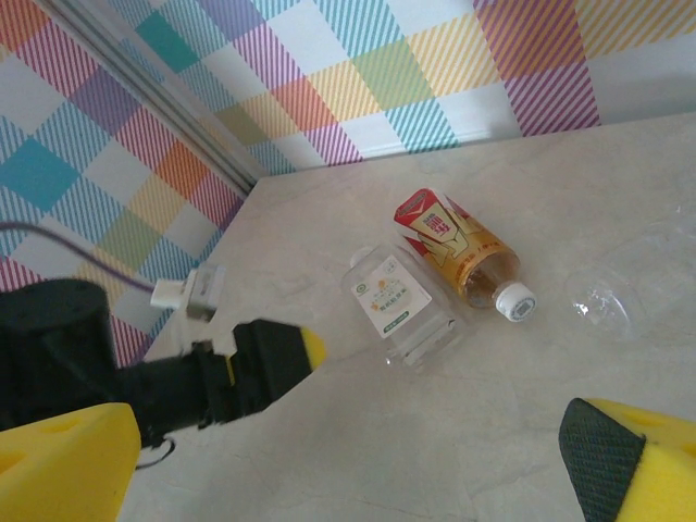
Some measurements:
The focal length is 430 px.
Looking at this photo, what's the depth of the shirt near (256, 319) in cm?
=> not found
